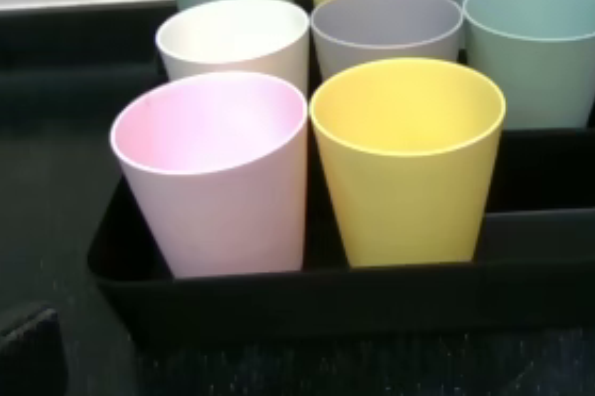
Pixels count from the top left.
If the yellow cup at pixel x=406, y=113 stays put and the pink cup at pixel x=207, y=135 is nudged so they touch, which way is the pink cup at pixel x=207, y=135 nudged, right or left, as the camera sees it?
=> Right.
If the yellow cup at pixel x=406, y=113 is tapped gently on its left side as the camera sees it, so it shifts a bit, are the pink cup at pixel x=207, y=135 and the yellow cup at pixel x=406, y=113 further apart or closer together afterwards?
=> Further apart.
